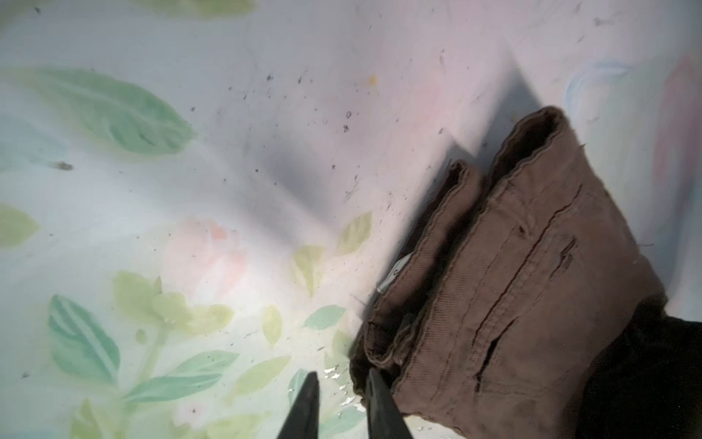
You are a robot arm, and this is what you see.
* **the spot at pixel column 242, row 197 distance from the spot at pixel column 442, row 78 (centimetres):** 12.8
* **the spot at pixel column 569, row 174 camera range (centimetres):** 14.9
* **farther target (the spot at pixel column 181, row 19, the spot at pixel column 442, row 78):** spot at pixel column 442, row 78
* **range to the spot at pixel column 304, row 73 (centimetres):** 11.7
